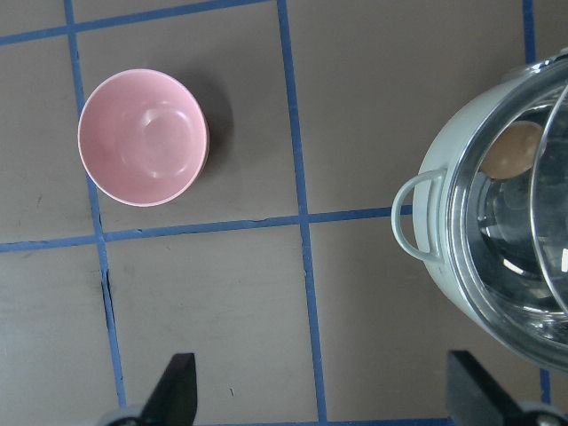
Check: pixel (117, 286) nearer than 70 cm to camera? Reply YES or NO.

YES

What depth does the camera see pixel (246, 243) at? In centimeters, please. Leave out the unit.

45.7

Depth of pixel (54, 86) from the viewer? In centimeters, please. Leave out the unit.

46.8

